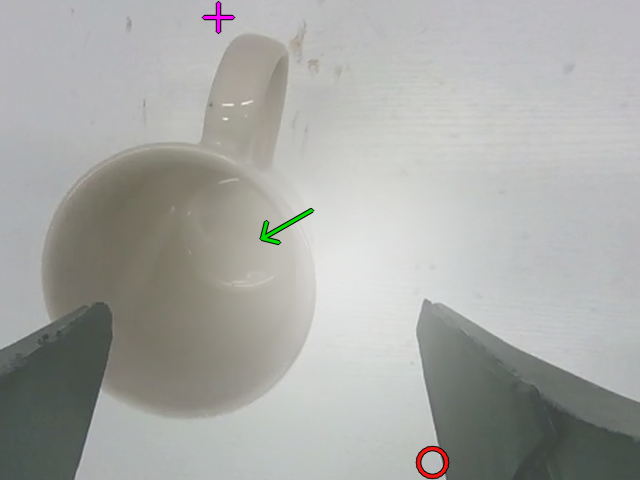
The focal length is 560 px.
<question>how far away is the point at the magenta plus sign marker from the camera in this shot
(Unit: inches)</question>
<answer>11.6</answer>
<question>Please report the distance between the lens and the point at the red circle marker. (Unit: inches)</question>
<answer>12.9</answer>
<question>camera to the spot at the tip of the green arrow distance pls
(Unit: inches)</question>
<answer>12.1</answer>
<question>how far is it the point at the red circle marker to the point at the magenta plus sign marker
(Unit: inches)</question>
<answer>11.0</answer>
